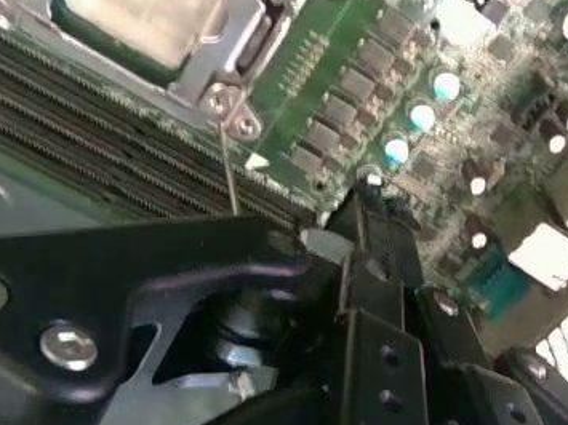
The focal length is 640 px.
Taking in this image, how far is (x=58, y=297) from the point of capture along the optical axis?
3.02 inches

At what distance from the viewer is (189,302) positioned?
0.096 m

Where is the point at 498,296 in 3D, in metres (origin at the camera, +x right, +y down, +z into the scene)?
(0.080, 0.031, 0.230)

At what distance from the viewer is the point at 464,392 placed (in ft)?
0.307

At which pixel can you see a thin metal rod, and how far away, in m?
(231, 186), 0.223 m

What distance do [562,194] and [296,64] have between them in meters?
0.095

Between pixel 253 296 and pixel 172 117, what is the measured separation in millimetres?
124

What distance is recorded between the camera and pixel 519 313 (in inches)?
8.68

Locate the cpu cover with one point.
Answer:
(255, 37)

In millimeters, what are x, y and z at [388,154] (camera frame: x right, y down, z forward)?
(34, -19, 207)

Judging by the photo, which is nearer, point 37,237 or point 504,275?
point 37,237

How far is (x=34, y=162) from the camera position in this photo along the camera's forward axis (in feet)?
0.753

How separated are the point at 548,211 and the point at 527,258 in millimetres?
18

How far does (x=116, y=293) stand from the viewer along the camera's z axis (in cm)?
8.2

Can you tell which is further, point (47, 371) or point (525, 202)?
point (525, 202)

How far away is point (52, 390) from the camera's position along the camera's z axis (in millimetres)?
65

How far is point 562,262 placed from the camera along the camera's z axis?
0.197 m

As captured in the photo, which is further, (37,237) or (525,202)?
(525,202)

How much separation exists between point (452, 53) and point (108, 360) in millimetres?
160
